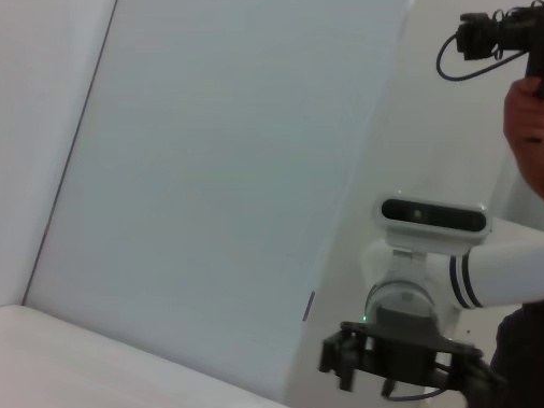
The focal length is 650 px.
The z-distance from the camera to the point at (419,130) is 2.030 m.
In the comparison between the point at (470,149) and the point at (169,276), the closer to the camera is the point at (169,276).
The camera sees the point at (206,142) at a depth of 0.926 m.
